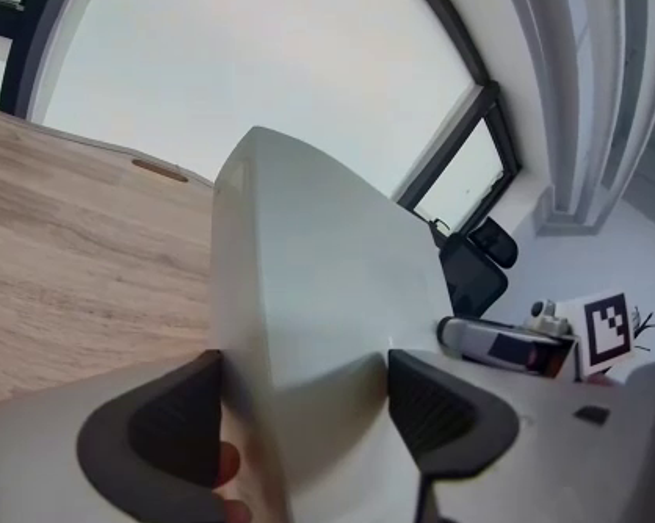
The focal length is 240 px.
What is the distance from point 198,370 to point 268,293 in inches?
1.36

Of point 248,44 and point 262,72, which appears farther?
point 262,72

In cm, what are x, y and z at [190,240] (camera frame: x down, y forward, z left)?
(-2.8, 31.5, 20.1)

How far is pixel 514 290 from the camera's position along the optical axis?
2201 millimetres

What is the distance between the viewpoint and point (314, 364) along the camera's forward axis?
0.264 feet

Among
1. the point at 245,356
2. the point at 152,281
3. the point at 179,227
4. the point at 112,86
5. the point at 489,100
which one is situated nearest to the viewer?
the point at 245,356

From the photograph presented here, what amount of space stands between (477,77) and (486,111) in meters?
0.192

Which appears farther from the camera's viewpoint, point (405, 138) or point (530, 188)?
point (530, 188)

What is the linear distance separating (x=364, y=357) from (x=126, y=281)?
246 millimetres

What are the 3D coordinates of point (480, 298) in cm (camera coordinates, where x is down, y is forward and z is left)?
(22.3, 124.2, -86.6)

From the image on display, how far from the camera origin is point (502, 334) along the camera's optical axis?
153 millimetres

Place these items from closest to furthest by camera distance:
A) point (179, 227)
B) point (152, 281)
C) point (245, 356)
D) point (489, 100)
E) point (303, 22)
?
1. point (245, 356)
2. point (152, 281)
3. point (179, 227)
4. point (303, 22)
5. point (489, 100)

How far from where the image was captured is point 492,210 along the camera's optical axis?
1.672 meters

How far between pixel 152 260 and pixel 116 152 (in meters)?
0.310

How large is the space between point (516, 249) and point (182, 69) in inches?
67.88

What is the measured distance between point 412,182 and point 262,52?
3.083 ft

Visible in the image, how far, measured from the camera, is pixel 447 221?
1623 mm

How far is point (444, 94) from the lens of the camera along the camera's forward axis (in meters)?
0.954

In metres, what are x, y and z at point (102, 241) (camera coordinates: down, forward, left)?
(-0.016, 0.206, 0.256)

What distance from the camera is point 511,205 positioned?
1.569 meters

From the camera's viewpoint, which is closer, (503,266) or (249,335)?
(249,335)

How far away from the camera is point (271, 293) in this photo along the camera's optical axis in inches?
3.12

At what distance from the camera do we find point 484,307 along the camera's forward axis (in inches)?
49.27
